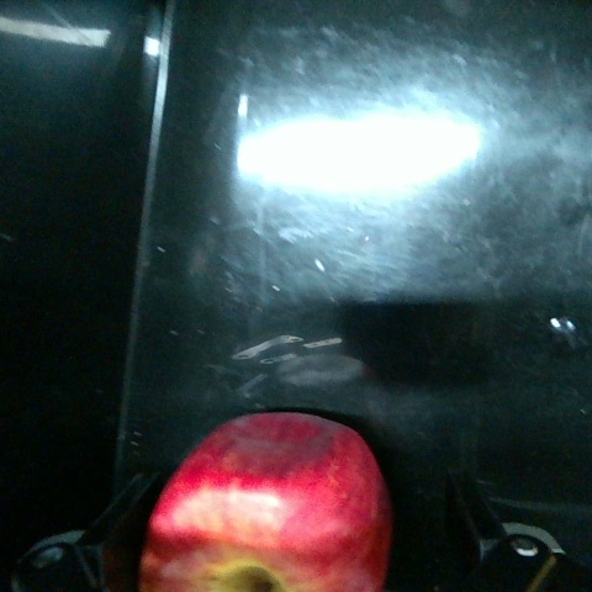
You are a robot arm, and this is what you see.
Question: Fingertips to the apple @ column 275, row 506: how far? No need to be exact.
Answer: 5 centimetres.

